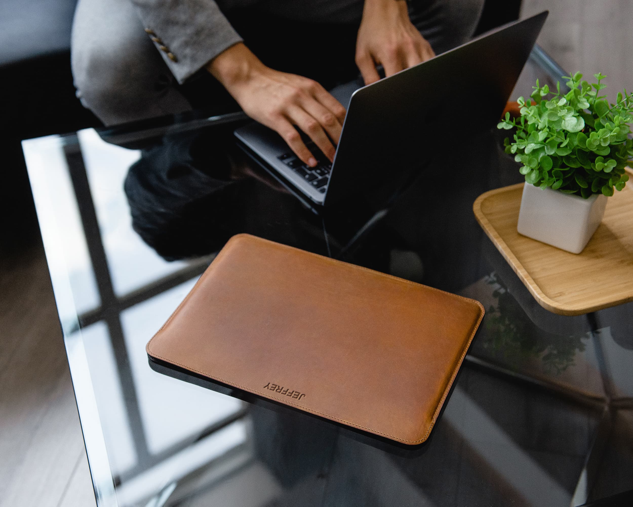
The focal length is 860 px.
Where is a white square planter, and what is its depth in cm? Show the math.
Location: (559, 217)
Opposite edges: (519, 212), (599, 223)
Apparent size = sqrt((599 - 519)^2 + (223 - 212)^2) = 81 px
Physical size ≈ 8.8 cm
Depth = focal length * physical size / apparent size = 860 * 8.8 / 81 = 93.4 cm
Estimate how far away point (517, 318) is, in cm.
91.7
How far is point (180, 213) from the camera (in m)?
1.04
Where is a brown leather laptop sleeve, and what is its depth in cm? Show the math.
Location: (321, 336)
Opposite edges: (180, 305), (458, 366)
Apparent size = sqrt((458 - 180)^2 + (366 - 305)^2) = 285 px
Physical size ≈ 28.4 cm
Depth = focal length * physical size / apparent size = 860 * 28.4 / 285 = 85.7 cm
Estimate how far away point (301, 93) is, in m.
1.10
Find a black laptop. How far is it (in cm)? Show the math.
Location: (404, 117)
Opposite edges: (283, 180), (546, 16)
Apparent size = sqrt((546 - 283)^2 + (180 - 16)^2) = 310 px
Physical size ≈ 36.4 cm
Depth = focal length * physical size / apparent size = 860 * 36.4 / 310 = 101.0 cm
